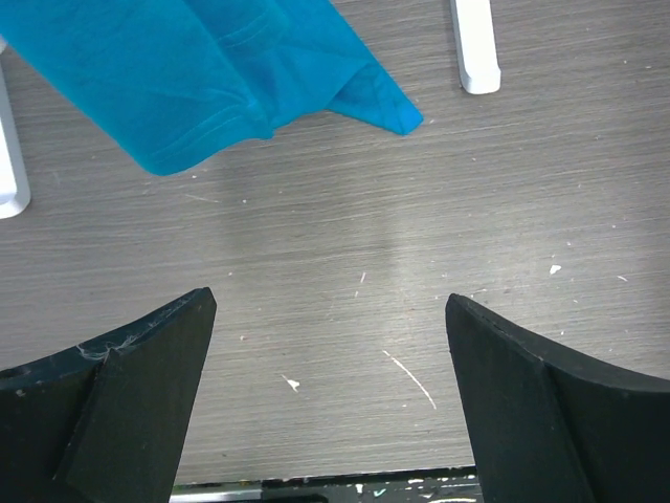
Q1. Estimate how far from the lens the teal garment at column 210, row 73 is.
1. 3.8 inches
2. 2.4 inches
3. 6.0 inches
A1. 3

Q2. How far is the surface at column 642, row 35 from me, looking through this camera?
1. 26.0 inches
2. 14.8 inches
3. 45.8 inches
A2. 2

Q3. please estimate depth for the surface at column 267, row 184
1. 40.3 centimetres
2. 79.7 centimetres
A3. 1

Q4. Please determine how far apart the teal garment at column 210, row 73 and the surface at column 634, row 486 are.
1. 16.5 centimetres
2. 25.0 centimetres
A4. 1

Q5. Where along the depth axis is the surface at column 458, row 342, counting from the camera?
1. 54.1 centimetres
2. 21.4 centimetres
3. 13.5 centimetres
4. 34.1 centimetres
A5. 3

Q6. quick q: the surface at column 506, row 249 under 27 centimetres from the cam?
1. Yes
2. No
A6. 2

